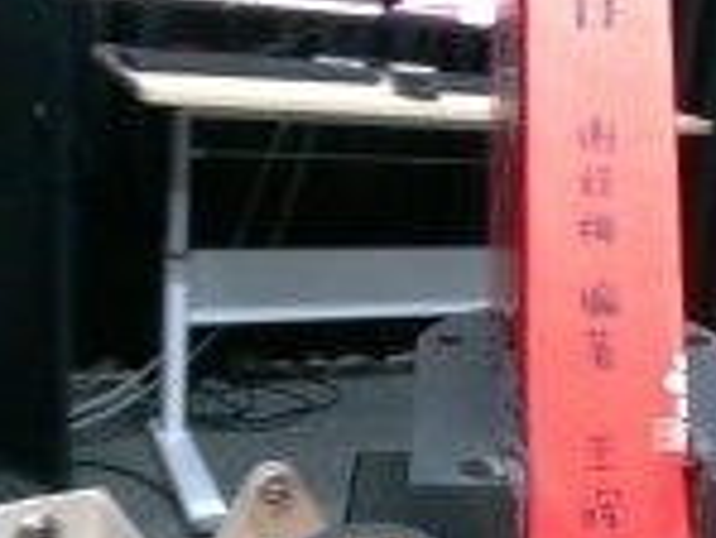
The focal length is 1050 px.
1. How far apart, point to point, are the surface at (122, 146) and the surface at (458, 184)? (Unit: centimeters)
It comes to 73.3 cm.
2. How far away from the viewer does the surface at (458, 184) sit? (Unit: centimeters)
Close to 236.0 cm.
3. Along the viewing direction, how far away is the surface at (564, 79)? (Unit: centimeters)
8.6 cm or so.
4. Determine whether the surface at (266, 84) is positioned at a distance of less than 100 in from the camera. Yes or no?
Yes.
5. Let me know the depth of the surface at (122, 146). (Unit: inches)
82.2 in, roughly.
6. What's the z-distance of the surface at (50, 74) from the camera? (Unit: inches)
58.6 in or so.
